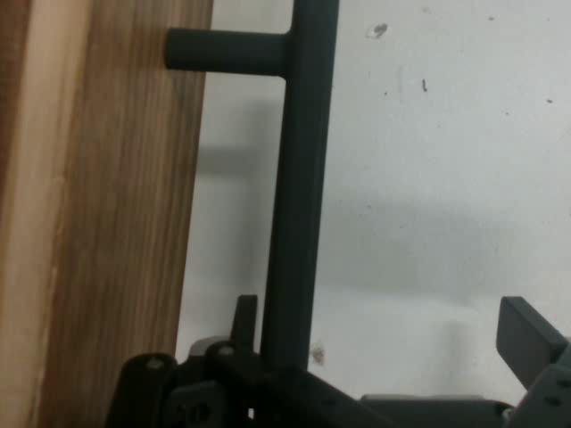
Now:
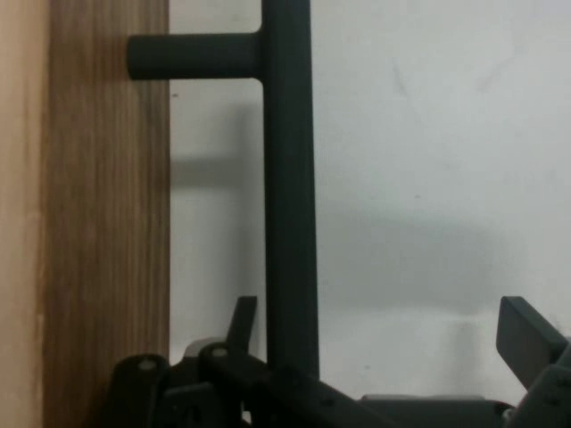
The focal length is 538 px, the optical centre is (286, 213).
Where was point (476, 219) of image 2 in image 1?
out of view
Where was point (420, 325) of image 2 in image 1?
out of view
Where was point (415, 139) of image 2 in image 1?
out of view
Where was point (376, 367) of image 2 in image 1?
out of view
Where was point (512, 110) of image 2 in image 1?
out of view
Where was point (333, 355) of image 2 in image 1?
out of view
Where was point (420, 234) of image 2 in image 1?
out of view
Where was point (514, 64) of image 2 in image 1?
out of view
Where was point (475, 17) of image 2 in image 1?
out of view
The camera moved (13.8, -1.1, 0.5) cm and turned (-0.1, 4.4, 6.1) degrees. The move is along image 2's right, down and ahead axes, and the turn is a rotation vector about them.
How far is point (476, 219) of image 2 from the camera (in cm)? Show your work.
In image 1: out of view, so can't triangulate
Depth ≈ 23.0 cm
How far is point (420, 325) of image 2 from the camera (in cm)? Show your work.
In image 1: out of view, so can't triangulate
Depth ≈ 22.7 cm
